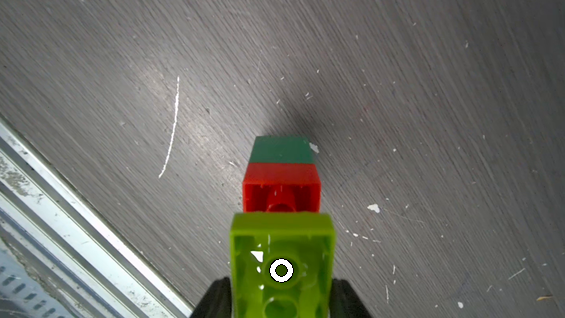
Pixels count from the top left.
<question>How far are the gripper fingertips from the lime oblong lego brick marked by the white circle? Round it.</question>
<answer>About 2 centimetres.</answer>
